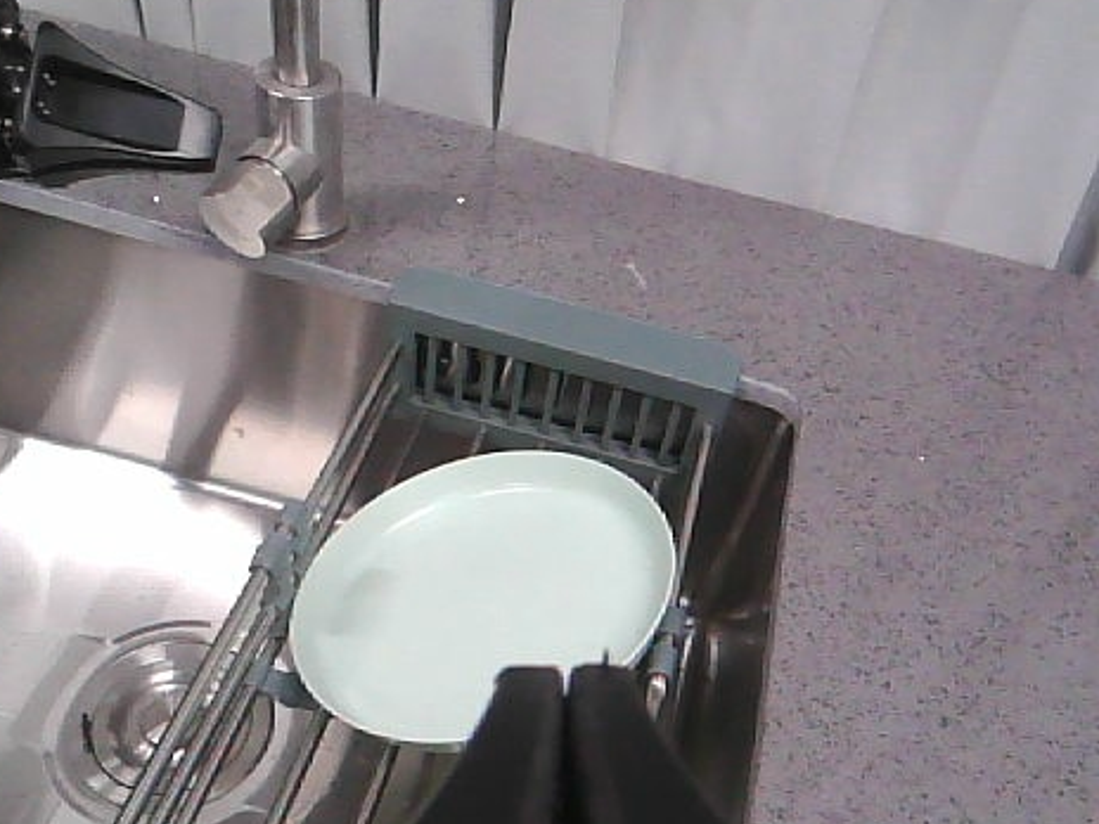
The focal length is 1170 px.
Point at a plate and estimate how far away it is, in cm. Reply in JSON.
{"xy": [500, 559], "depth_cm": 57.7}
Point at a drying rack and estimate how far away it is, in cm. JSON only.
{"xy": [489, 365], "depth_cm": 63.9}
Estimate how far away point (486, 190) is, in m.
0.707
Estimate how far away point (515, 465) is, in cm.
60.3
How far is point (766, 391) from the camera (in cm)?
61.8
